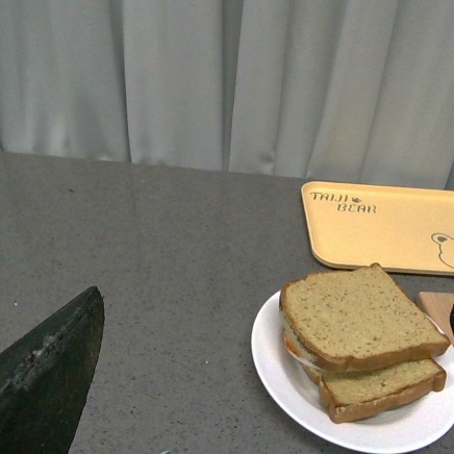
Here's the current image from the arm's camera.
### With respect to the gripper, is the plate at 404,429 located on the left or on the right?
Right, judging by the image.

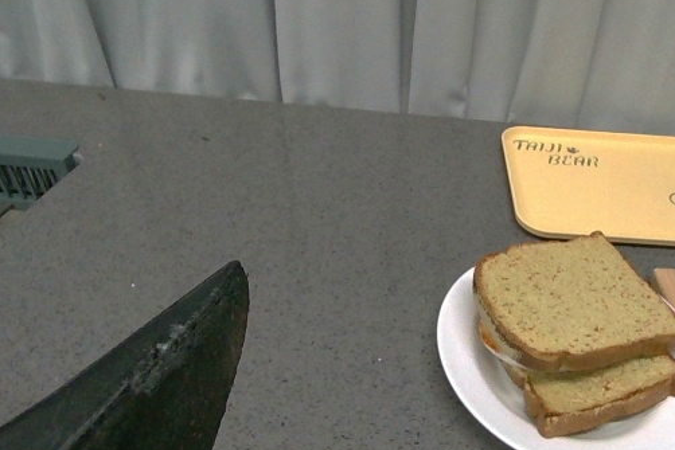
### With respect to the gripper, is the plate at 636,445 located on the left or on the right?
Right, judging by the image.

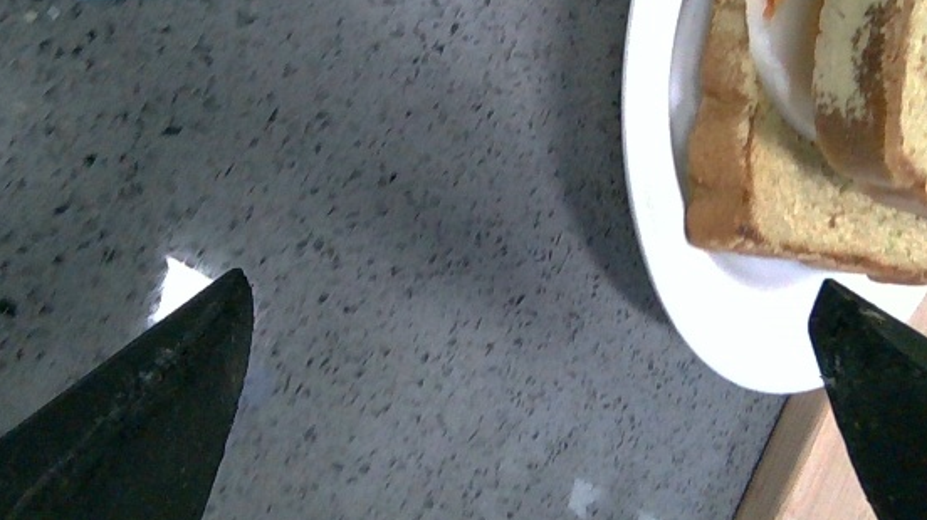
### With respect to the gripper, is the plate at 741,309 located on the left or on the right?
Right, judging by the image.

